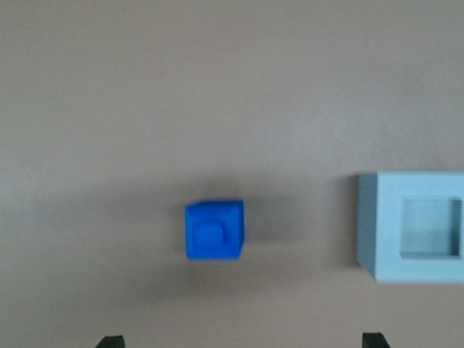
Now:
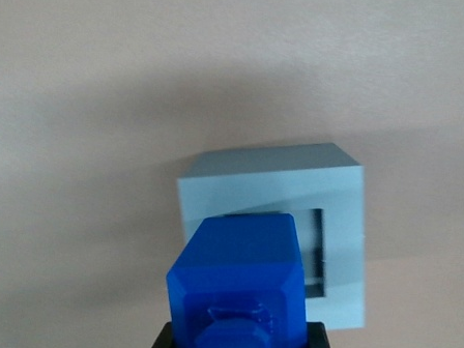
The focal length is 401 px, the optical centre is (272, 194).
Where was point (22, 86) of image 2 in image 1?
[252, 122]
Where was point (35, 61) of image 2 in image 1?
[264, 107]
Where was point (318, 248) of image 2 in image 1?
[455, 227]
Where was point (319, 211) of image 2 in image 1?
[459, 202]
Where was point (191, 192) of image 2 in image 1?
[385, 183]
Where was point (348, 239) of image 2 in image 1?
out of view
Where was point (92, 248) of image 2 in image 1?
[275, 234]
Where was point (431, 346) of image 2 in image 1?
out of view
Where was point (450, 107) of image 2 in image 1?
out of view
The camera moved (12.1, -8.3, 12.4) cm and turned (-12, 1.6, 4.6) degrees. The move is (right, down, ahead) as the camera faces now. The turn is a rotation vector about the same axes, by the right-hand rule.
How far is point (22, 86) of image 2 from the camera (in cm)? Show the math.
In image 1: (252, 122)
Lens distortion: small
Corrected for the turn = (252, 122) rotated by (12, -1.6, -4.6) degrees = (230, 33)
Parallax in x = 230 − 22 = 208 px
Pixels from centre = 230 − 272 = -42 px
Depth = (focal length × move right − pixels from centre × move ahead) / parallax = (401 × 12.1 − (-42) × 12.4) / 208 = (4852.1 − (-520.8)) / 208 = 5372.9 / 208 = 25.8 cm
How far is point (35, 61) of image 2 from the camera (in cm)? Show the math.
In image 1: (264, 107)
Lens distortion: small
Corrected for the turn = (264, 107) rotated by (12, -1.6, -4.6) degrees = (241, 15)
Parallax in x = 241 − 35 = 206 px
Pixels from centre = 241 − 272 = -31 px
Depth = (focal length × move right − pixels from centre × move ahead) / parallax = (401 × 12.1 − (-31) × 12.4) / 206 = (4852.1 − (-384.4)) / 206 = 5236.5 / 206 = 25.4 cm
